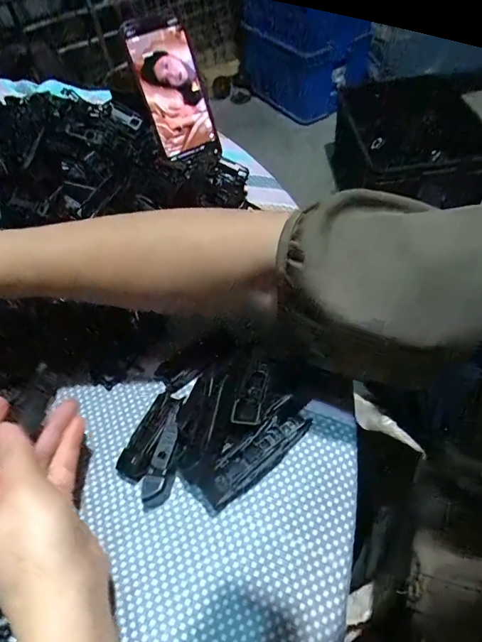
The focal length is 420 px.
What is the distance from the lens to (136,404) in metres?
0.329

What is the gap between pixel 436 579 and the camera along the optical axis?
0.270m

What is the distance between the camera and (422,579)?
0.278 m

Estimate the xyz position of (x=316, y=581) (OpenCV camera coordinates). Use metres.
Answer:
(0.044, 0.154, 0.246)

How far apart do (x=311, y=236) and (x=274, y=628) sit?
224 mm

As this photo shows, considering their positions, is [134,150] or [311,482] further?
[134,150]

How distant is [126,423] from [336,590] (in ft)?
0.595

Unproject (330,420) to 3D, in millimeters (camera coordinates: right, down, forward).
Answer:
(66, 73, 306)

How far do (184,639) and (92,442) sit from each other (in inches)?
5.62

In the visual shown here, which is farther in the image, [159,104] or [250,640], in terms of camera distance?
[159,104]

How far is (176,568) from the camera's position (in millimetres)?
257

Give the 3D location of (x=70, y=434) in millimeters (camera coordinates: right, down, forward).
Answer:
(-112, 75, 273)

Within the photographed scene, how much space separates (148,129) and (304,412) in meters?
0.363

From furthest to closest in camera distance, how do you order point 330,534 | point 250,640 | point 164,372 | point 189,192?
point 189,192 > point 164,372 > point 330,534 > point 250,640

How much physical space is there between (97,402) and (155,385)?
0.048 metres

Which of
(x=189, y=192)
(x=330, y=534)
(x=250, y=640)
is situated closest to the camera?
(x=250, y=640)

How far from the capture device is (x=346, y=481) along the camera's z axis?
28.0 centimetres

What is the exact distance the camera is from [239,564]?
25.4 centimetres

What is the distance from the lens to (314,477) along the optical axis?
0.926 ft

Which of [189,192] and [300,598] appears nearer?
[300,598]

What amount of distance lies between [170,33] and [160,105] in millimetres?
75

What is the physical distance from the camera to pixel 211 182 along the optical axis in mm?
451

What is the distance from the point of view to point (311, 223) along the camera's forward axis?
245 mm
